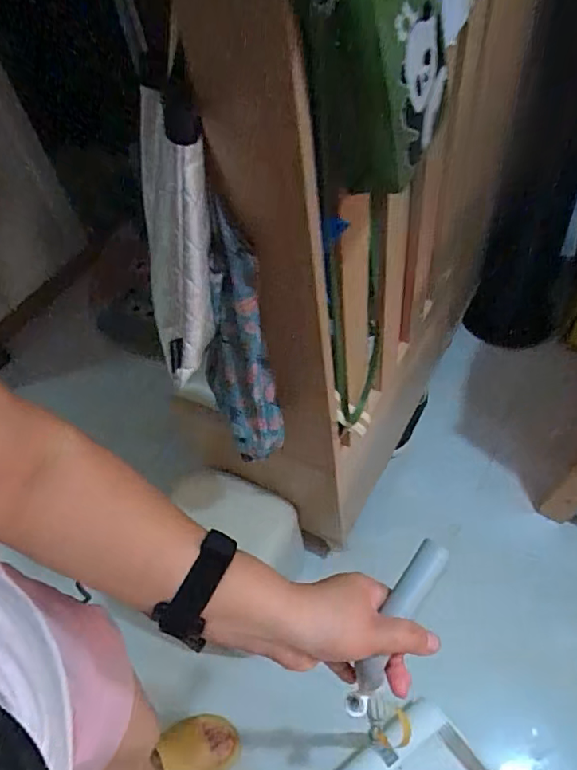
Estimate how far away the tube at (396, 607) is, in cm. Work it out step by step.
Opposite edges: (436, 544), (358, 691)
Actual size ≈ 12.8 cm
Size in pixels = √((436 − 358)² + (691 − 544)²) = 166 px
Focal length ≈ 530 px
Depth = focal length × actual size / size in pixels = 530 × 12.8 / 166 = 40.9 cm
